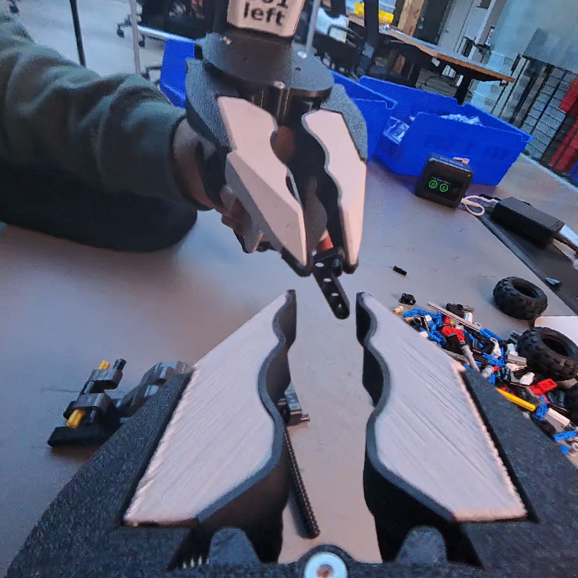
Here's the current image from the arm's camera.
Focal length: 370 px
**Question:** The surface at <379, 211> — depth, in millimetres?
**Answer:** Its depth is about 534 mm.

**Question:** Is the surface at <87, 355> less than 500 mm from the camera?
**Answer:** Yes

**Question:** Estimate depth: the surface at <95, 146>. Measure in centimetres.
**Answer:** Looks like 31.6 cm.

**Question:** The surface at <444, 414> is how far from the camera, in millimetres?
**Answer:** I'd estimate 76 mm.

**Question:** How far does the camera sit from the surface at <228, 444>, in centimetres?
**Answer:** Looks like 7.4 cm.

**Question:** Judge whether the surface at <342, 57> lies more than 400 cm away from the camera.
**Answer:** No

